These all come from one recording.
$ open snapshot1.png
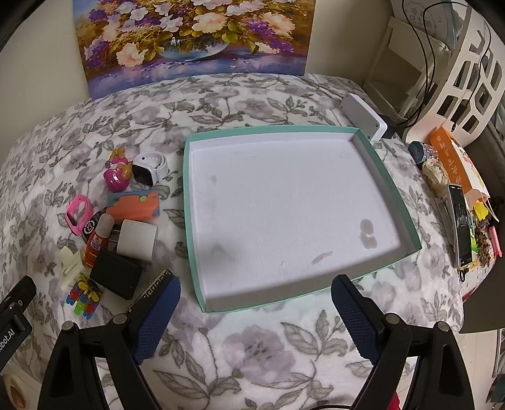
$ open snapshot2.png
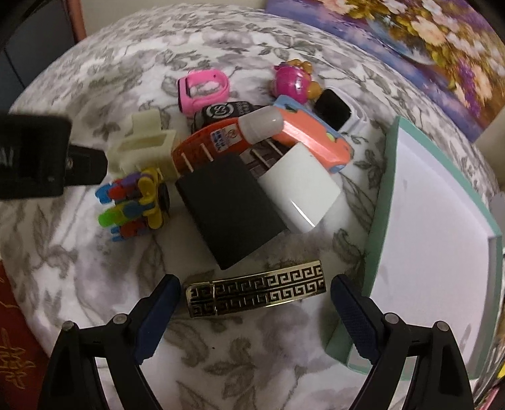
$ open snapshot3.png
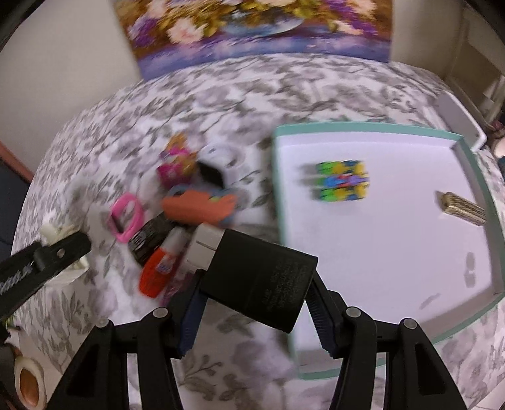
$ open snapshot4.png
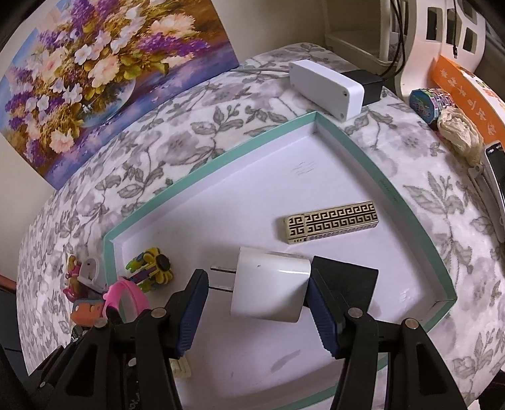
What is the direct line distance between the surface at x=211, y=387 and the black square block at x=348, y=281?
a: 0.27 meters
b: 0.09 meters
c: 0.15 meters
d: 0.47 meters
c
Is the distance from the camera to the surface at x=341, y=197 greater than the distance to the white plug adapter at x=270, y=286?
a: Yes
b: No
a
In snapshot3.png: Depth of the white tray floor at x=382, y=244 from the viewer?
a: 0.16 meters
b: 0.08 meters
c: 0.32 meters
a
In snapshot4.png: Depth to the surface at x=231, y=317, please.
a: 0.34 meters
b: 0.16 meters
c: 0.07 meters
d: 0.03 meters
b
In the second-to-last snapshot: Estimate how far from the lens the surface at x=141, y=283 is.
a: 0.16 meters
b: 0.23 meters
a
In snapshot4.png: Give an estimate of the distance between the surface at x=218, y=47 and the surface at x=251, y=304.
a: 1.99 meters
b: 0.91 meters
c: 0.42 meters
c
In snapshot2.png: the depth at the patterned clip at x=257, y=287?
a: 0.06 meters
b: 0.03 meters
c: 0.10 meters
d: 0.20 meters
c
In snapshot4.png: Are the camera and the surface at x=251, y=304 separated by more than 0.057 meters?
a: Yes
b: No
a
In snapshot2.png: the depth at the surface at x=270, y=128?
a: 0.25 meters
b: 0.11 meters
b
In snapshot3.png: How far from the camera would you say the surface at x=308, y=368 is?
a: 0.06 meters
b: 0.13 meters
b
